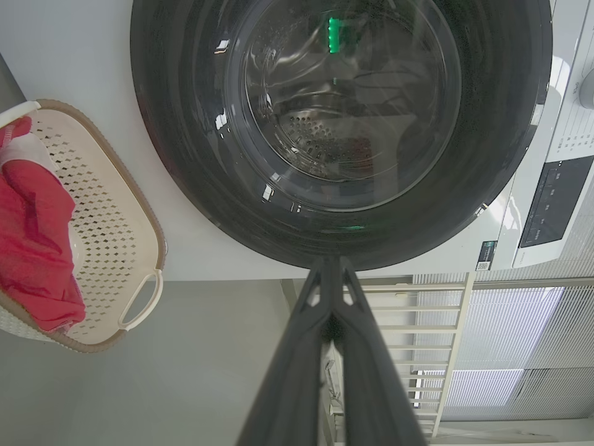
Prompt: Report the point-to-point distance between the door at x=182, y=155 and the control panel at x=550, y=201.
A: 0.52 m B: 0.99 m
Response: A

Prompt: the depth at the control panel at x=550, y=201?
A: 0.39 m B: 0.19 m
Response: A

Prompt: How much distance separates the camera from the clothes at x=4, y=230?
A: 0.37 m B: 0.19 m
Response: A

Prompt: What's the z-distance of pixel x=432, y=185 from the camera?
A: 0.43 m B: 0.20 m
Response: A

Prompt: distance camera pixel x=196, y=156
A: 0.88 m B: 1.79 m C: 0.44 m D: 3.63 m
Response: C

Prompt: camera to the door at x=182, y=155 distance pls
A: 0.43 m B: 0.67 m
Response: A

